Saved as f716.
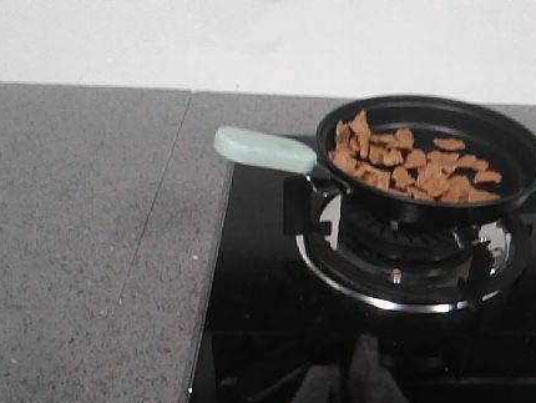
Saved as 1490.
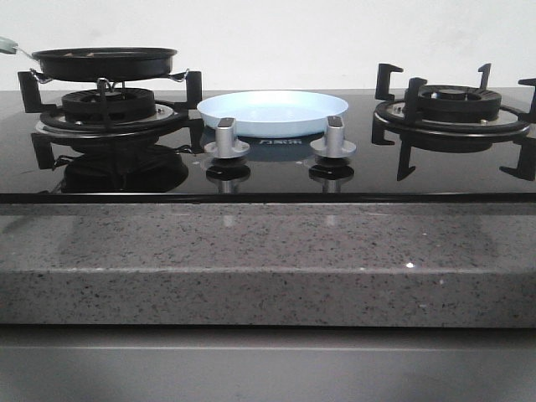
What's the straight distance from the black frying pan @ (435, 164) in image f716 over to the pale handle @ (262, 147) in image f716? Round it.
5 in
